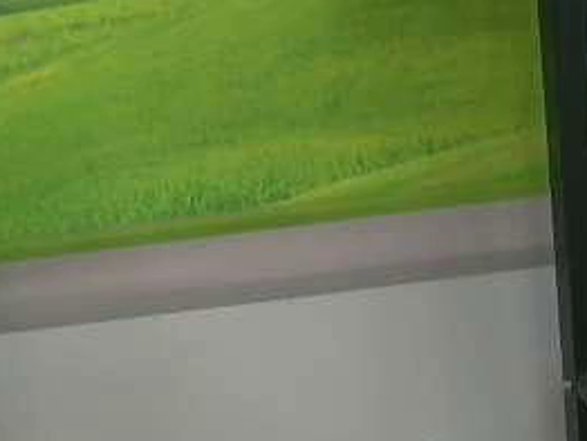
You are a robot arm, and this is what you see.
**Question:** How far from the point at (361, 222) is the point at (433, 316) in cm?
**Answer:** ~14.3 cm.

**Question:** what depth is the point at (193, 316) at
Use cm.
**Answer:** ~104.4 cm.

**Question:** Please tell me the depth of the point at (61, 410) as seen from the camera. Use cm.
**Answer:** ~103.1 cm.

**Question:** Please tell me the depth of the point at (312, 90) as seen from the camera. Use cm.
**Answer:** ~104.2 cm.

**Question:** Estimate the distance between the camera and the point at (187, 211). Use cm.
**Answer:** ~103.3 cm.

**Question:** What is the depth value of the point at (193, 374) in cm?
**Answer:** ~104.9 cm.

